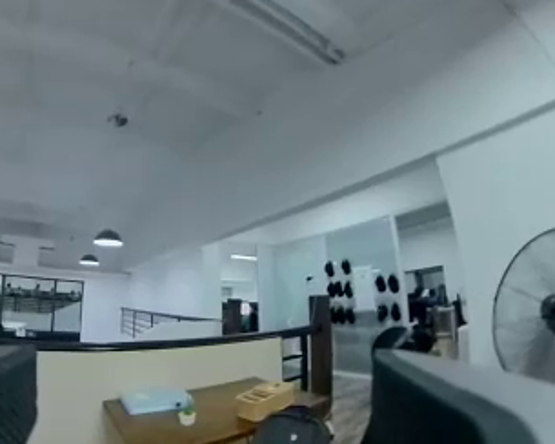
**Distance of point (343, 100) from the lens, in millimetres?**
2504 millimetres

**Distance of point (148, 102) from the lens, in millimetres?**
2932 millimetres

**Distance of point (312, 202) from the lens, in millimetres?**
2746 millimetres

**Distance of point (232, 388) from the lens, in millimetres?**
1498 millimetres

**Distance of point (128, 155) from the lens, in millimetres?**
3837 millimetres

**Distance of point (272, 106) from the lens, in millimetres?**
3186 millimetres

